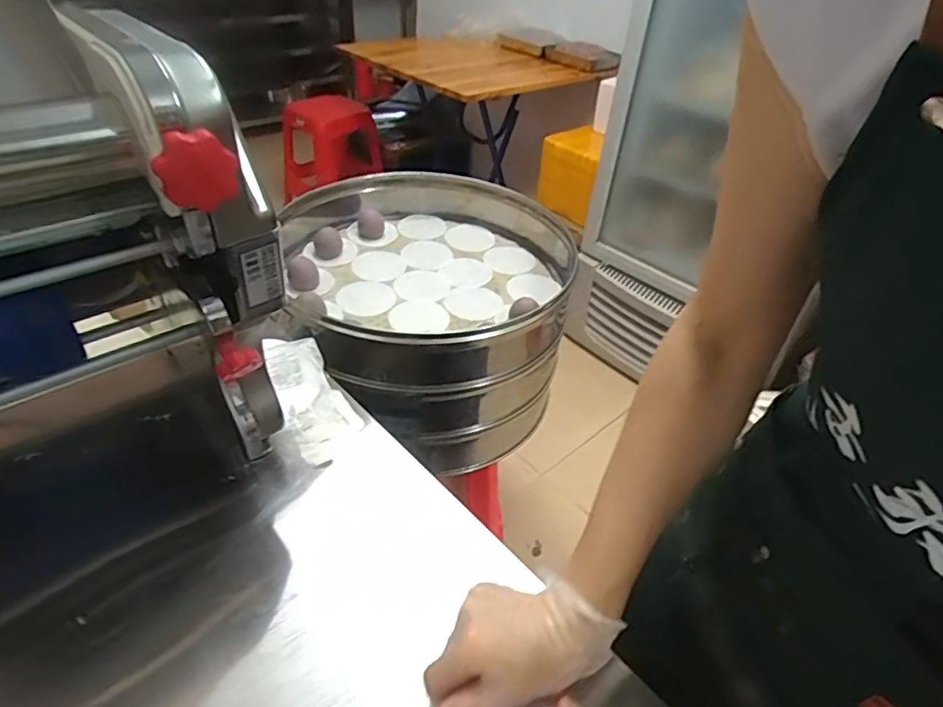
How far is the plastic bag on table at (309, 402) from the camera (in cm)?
61.2
